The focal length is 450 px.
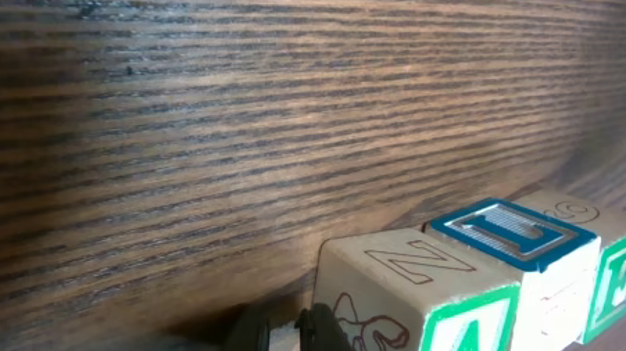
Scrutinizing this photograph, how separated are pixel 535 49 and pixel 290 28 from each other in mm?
81

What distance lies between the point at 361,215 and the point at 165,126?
52 mm

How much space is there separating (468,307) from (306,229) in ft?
0.12

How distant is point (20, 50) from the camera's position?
0.192 ft

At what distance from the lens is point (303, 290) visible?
0.10 meters

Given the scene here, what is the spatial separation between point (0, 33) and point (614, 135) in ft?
0.63

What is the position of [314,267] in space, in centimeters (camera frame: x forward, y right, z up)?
(10.3, 0.0, -2.1)

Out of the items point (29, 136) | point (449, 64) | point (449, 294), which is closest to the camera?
point (29, 136)

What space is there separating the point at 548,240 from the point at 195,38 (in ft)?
0.31

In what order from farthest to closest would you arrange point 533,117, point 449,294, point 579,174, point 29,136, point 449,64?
point 579,174, point 533,117, point 449,64, point 449,294, point 29,136

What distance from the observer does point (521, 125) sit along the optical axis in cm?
13.5

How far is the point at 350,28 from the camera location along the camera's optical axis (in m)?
0.09

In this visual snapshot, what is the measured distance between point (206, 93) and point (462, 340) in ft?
0.22

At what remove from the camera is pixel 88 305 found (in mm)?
74

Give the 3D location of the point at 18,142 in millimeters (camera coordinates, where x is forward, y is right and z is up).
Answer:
(61, -42, 5)

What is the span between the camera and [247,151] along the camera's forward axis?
84 millimetres

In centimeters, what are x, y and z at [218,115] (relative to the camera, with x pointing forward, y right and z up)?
(7.9, -1.7, 1.1)

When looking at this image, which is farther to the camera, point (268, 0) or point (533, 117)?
point (533, 117)

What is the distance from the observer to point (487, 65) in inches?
4.67

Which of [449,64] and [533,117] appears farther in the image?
[533,117]

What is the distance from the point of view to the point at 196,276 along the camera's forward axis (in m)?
0.09

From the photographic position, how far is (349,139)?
98mm

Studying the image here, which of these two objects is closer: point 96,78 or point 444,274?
point 96,78
